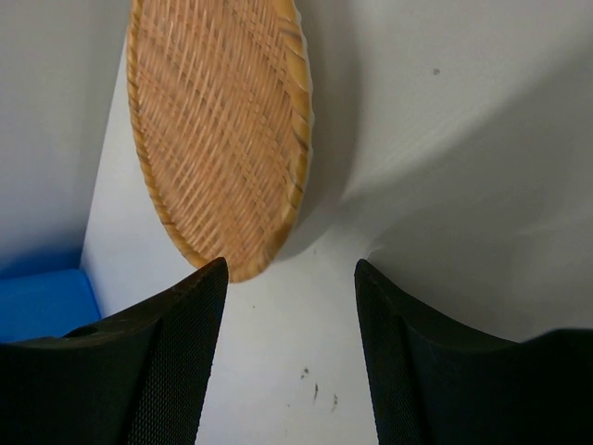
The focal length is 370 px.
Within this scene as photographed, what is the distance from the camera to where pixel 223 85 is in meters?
0.184

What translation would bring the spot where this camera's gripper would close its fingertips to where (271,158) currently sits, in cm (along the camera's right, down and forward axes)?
(-0.8, -4.6, 0.8)

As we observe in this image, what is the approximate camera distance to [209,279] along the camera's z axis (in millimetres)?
121

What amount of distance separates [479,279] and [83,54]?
14.30 inches

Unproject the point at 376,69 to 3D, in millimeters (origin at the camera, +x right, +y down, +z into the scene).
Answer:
(25, -52, 125)

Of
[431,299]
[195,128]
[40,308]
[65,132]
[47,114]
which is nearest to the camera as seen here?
[431,299]

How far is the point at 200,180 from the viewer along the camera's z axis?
21.8 centimetres

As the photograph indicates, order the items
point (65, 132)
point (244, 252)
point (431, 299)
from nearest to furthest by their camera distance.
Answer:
point (431, 299)
point (244, 252)
point (65, 132)

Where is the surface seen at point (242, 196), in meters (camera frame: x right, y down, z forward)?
(-0.032, -0.012, 0.185)

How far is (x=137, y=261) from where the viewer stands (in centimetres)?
38.5

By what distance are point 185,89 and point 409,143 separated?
147 millimetres

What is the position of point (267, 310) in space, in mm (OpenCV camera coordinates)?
(-22, 52, 210)

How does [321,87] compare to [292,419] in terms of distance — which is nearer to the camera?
[321,87]

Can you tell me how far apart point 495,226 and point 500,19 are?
56 mm

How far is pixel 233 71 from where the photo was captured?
0.173 metres

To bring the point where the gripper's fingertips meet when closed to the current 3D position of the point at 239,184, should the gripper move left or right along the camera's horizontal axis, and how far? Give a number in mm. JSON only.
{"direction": "left", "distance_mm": 28}

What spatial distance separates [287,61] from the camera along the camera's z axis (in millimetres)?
125

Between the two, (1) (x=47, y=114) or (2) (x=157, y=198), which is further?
(1) (x=47, y=114)

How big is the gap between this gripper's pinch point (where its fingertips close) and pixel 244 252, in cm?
4.1

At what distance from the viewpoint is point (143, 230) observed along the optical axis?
0.350m

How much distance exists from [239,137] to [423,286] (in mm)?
112

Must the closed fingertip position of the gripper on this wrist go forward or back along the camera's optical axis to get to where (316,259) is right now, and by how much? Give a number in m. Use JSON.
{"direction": "forward", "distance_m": 0.020}

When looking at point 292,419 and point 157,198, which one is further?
point 157,198

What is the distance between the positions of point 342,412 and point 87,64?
0.356 metres

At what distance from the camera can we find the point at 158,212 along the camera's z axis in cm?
24.5

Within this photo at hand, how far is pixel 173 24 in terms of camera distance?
200 millimetres

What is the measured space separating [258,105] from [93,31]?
0.238 m
